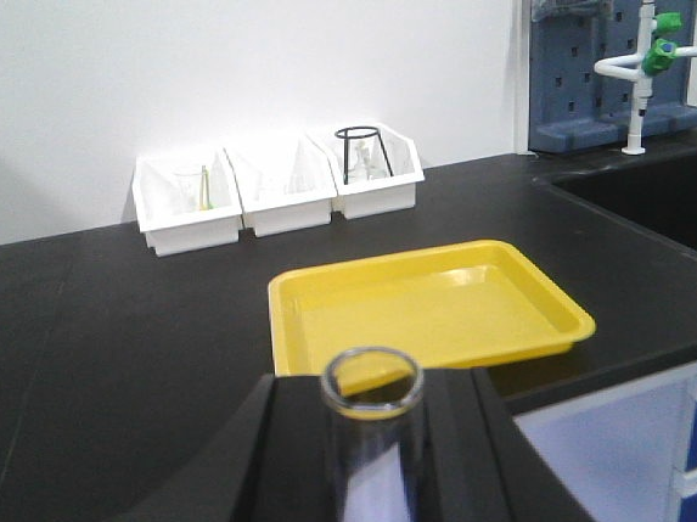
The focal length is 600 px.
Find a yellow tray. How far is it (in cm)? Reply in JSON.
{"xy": [461, 304], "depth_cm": 74.9}
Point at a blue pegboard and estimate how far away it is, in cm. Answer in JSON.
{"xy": [580, 108], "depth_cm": 132.7}
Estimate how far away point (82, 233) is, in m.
1.09
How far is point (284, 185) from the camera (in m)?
1.19
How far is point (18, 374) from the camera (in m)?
0.69
